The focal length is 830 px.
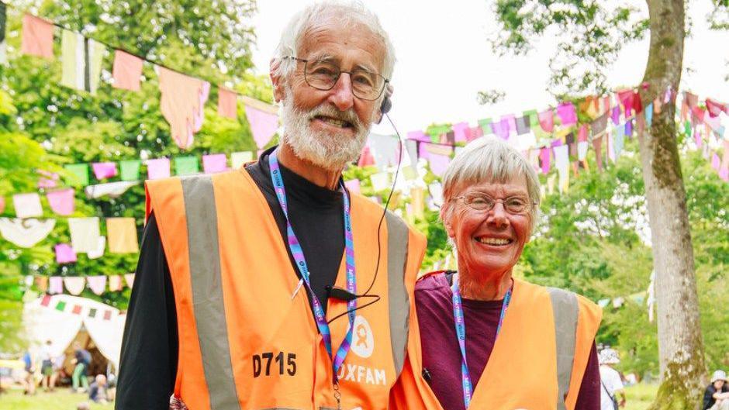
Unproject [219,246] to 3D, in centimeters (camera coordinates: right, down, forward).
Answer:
(-41, 12, 236)

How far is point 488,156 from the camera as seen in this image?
2.85m

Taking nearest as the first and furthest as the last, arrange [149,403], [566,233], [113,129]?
[149,403]
[113,129]
[566,233]

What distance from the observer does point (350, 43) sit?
252cm

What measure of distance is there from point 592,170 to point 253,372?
44.8ft

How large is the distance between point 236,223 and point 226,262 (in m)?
0.13

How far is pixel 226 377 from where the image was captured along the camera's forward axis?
2.23 metres

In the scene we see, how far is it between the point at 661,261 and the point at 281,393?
32.3 ft

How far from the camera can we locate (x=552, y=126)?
471 inches

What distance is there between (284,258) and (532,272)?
1326 inches

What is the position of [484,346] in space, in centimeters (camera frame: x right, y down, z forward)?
(40, 48, 280)

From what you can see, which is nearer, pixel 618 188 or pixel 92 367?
pixel 92 367

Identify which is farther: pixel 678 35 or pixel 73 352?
pixel 73 352

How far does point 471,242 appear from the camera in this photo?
286cm

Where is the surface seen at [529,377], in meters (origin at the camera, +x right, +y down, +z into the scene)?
(0.54, 0.57, 2.74)

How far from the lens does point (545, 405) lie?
8.83ft

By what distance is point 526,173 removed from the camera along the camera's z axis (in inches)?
113

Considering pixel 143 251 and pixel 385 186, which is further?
pixel 385 186

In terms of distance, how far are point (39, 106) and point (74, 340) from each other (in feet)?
26.2

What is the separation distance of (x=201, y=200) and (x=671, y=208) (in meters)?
9.85

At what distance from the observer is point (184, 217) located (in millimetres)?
2312

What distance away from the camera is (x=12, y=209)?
11672mm

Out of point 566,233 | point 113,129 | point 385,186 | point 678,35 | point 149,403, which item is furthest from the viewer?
point 566,233
